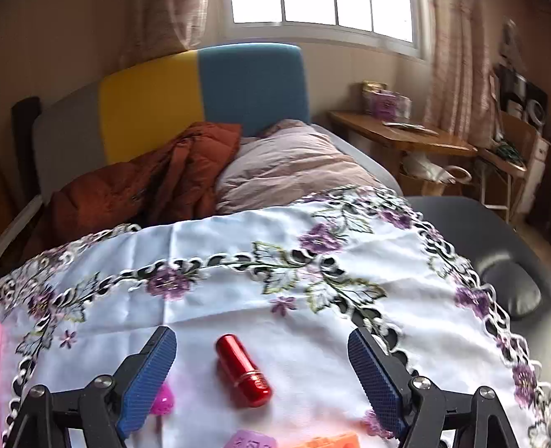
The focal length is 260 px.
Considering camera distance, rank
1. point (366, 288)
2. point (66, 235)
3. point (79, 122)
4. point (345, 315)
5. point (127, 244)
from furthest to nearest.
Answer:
point (79, 122)
point (66, 235)
point (127, 244)
point (366, 288)
point (345, 315)

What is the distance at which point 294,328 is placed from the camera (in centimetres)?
23.8

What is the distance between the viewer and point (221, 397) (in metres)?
0.178

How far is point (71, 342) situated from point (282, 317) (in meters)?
0.256

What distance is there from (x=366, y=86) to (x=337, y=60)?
19.9cm

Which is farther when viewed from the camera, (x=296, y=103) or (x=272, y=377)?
(x=296, y=103)

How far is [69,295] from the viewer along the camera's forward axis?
264 millimetres

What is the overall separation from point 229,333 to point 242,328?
0.014m

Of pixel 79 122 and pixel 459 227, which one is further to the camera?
pixel 79 122

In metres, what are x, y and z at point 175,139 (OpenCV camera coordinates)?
(-0.286, -0.258, 0.683)

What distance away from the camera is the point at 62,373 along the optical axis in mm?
168

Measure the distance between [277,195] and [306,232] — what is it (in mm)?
162

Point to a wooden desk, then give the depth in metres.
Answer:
(400, 135), 0.794 metres

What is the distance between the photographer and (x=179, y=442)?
138 millimetres

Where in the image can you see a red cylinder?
[243,370]

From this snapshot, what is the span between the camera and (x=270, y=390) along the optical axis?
17.1 cm

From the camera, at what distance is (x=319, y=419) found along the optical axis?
16.0cm

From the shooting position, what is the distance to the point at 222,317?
0.250 meters

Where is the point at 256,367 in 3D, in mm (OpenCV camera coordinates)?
(-15, 120, 189)

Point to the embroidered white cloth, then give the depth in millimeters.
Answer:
[222,259], 327 millimeters
